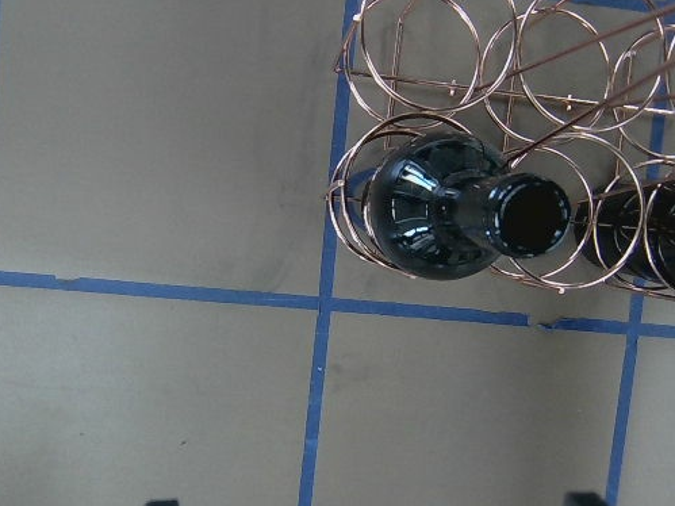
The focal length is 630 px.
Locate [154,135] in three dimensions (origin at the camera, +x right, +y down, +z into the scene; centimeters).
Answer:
(-12.7, -8.1, 43.7)

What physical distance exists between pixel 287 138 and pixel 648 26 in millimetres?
280

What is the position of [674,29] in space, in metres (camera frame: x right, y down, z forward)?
(0.246, -0.163, 0.465)

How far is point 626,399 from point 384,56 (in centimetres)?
31.8

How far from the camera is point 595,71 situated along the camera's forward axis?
46.6 centimetres

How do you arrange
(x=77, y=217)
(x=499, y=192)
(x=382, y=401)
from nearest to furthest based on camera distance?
(x=499, y=192), (x=77, y=217), (x=382, y=401)

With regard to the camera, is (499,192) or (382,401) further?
(382,401)

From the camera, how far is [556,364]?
47.5cm

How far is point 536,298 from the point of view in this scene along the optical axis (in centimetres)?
47.1

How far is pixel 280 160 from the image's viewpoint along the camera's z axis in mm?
447

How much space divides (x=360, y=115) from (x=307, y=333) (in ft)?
0.530

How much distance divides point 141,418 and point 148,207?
5.98 inches

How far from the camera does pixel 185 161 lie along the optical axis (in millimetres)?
440

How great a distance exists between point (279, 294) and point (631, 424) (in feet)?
0.952

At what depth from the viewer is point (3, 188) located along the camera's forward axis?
42.8cm

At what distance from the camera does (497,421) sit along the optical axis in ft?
1.549

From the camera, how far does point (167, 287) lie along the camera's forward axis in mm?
442

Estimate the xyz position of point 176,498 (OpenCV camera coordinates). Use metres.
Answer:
(-0.118, 0.180, 0.450)

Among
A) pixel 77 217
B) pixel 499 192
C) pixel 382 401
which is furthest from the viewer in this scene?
pixel 382 401

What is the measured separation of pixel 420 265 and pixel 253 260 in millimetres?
182

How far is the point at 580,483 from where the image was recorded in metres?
0.481

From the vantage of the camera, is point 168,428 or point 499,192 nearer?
point 499,192

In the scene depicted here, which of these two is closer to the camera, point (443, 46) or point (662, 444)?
point (443, 46)
